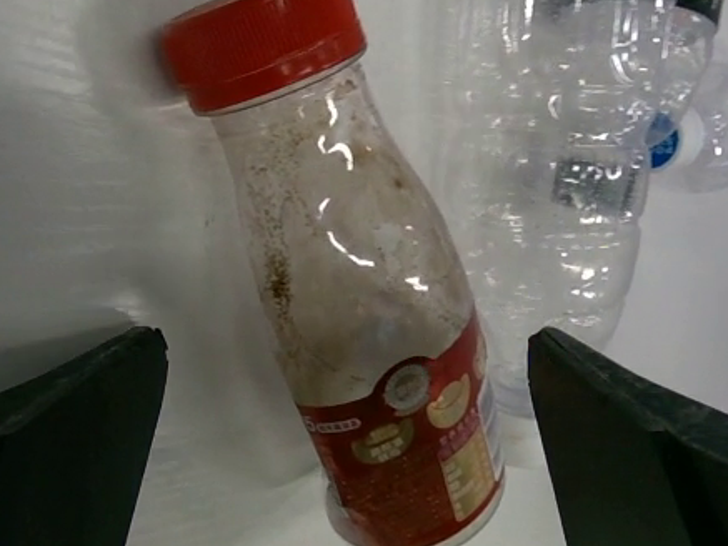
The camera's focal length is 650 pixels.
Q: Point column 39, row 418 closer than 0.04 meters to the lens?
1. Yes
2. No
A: 2. No
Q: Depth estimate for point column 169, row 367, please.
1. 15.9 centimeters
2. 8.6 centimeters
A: 1. 15.9 centimeters
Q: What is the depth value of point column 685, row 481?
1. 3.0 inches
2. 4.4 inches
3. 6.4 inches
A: 1. 3.0 inches
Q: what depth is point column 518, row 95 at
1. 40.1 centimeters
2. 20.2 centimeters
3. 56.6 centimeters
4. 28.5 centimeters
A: 2. 20.2 centimeters
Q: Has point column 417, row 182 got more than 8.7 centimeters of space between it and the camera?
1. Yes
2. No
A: 1. Yes
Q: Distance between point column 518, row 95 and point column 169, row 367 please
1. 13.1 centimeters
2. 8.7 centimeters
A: 1. 13.1 centimeters
